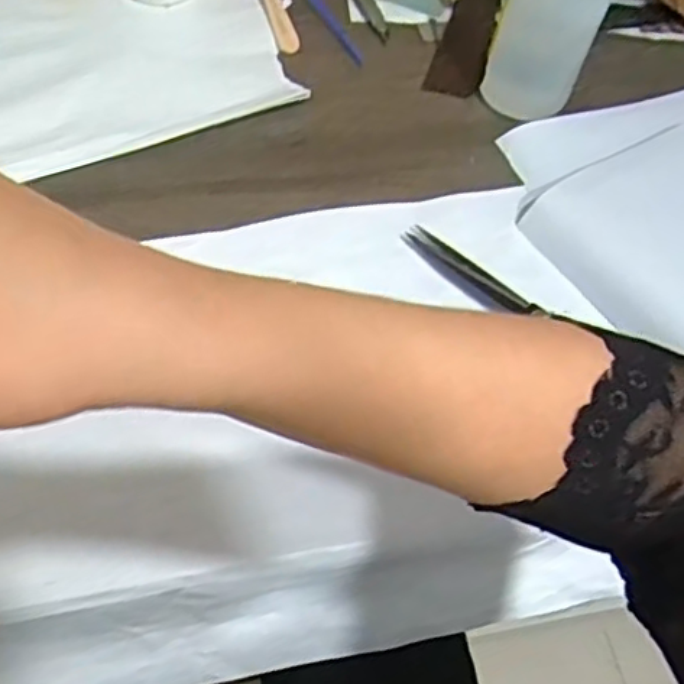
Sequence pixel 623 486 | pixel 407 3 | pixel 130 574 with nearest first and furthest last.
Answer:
pixel 623 486 < pixel 130 574 < pixel 407 3

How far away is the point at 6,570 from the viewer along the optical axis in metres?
0.46

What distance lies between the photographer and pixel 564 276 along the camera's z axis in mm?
627

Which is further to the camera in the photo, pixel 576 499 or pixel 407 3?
pixel 407 3

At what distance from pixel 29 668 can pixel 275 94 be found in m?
0.48

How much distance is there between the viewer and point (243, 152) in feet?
2.18

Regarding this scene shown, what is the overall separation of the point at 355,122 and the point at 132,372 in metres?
0.54

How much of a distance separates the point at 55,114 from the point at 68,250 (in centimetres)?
52.6

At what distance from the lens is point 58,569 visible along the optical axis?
1.524ft

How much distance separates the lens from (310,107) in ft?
2.31

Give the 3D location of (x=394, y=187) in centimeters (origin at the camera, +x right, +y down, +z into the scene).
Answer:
(4.0, -12.3, 67.2)

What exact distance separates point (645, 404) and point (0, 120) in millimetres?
562

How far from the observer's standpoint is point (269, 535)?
510mm

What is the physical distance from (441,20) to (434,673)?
574 mm

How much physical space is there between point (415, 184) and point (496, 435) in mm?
450

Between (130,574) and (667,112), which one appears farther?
(667,112)

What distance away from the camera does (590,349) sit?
0.912 feet

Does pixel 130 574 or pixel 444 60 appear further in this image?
pixel 444 60

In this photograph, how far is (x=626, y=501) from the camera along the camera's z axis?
0.936ft

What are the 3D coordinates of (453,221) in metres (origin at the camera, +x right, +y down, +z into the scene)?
(0.087, -0.095, 0.676)

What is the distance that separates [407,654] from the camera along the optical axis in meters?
0.56

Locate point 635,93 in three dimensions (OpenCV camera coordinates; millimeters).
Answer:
(270, -231, 810)

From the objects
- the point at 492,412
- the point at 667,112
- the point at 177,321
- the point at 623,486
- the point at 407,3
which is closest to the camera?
the point at 177,321
